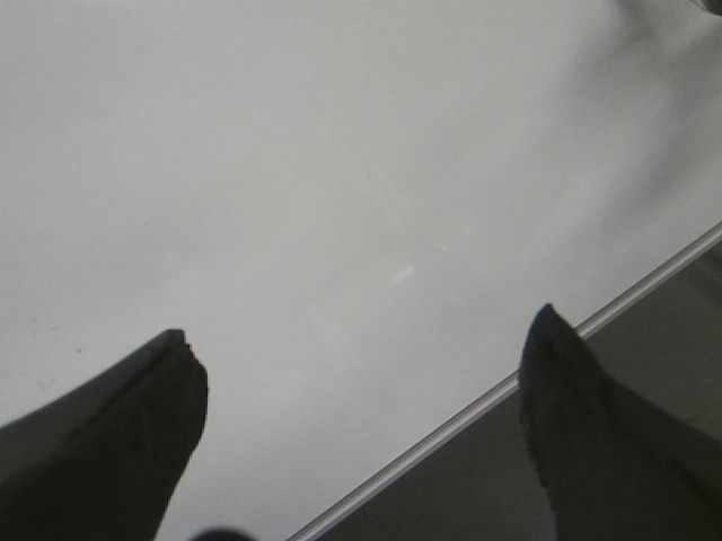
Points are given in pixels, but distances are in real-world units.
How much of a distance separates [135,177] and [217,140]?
1.79 inches

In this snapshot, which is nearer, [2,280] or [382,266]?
[2,280]

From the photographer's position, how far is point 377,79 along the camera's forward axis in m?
0.316

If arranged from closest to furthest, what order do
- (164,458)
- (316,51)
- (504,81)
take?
(164,458)
(316,51)
(504,81)

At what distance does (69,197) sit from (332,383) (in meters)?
0.201

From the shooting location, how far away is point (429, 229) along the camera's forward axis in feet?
1.199

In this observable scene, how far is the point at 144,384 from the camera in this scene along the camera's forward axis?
0.295ft

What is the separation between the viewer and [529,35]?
0.342 metres

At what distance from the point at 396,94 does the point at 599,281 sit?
0.239m

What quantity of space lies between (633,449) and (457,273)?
31.5 cm

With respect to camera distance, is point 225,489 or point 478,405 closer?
point 225,489

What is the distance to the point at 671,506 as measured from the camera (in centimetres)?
6.7

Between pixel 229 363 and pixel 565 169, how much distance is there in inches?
10.34

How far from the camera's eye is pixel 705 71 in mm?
405

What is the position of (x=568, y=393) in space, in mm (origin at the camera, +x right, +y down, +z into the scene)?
(34, 24, 91)

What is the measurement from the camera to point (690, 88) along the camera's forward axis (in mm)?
406

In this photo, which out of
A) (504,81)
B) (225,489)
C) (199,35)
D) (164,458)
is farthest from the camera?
(225,489)

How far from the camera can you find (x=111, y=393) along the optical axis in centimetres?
8.3

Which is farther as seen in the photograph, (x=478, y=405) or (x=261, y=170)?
(x=478, y=405)

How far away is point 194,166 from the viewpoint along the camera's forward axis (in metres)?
0.295

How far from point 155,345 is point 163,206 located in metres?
0.210

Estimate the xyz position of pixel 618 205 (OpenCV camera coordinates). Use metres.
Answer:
(0.195, -0.030, 0.422)

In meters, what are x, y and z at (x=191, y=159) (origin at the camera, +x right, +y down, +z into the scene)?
(-0.090, -0.045, 0.293)
